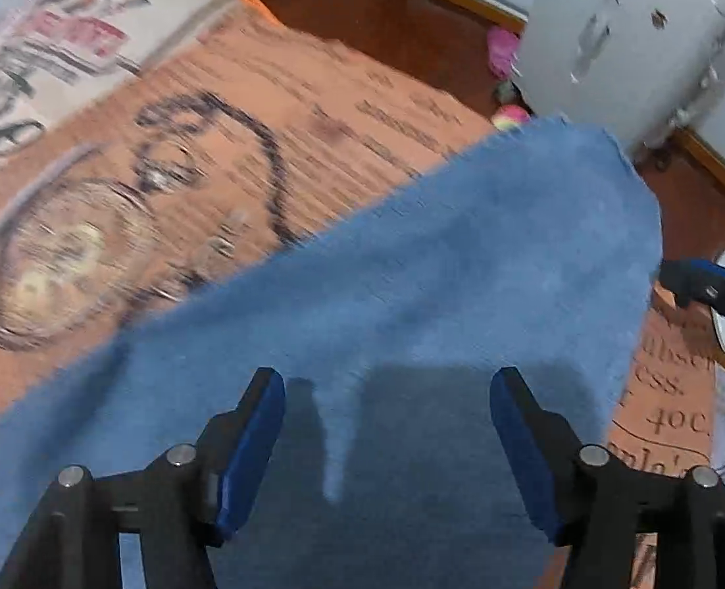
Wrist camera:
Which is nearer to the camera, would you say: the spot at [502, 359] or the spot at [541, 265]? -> The spot at [502, 359]
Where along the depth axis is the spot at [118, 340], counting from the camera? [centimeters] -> 15 cm
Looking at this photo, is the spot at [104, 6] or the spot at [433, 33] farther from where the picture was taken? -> The spot at [433, 33]
